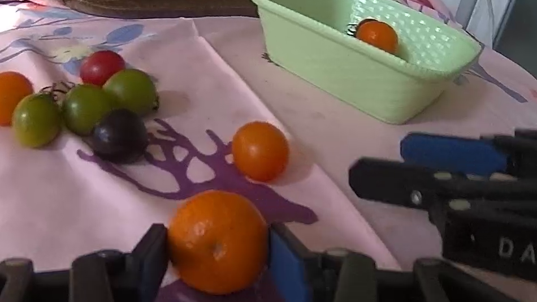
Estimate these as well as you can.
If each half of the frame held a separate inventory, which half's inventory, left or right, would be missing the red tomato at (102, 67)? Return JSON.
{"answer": "right"}
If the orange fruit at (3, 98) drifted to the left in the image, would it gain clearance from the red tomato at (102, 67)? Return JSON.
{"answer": "yes"}
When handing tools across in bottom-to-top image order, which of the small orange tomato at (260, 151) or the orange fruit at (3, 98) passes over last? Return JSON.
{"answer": "the orange fruit"}
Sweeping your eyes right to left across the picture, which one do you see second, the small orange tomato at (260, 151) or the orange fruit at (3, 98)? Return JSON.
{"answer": "the orange fruit"}
